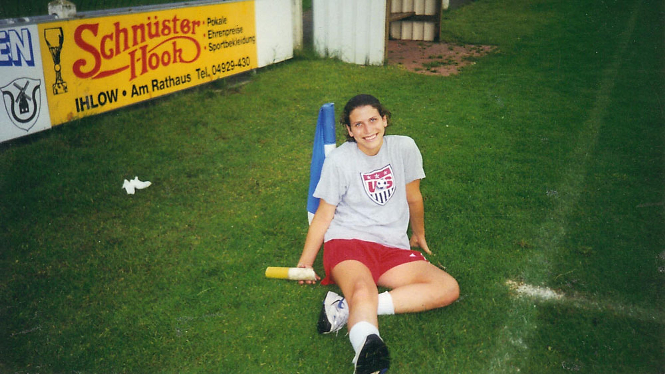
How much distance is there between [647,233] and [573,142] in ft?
8.14

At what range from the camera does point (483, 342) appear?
3.68 m

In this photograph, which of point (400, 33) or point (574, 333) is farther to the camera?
point (400, 33)

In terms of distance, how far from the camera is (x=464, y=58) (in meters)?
12.6

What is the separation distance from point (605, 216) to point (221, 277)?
3.58 metres

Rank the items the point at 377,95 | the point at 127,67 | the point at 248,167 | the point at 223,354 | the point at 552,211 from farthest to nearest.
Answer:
1. the point at 377,95
2. the point at 127,67
3. the point at 248,167
4. the point at 552,211
5. the point at 223,354

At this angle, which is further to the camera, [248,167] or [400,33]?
[400,33]

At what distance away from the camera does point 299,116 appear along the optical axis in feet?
27.7

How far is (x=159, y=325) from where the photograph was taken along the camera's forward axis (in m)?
3.86

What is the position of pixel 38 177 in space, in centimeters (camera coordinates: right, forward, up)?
(-313, 603, 10)

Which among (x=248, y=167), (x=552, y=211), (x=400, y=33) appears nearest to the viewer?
(x=552, y=211)

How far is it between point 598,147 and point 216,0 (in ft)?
20.4

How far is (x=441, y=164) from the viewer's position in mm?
6625

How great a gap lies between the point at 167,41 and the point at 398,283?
6044mm

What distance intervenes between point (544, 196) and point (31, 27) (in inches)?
238

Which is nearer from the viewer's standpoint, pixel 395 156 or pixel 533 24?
pixel 395 156

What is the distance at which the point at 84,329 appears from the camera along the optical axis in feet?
12.5

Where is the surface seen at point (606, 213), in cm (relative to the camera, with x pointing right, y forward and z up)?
(260, 540, -25)

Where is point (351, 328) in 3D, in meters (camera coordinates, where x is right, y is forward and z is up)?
(0.11, 3.35, -0.84)

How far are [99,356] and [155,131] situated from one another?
440cm

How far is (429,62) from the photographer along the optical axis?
12219 mm

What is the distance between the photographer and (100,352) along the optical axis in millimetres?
3613

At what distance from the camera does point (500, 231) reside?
201 inches
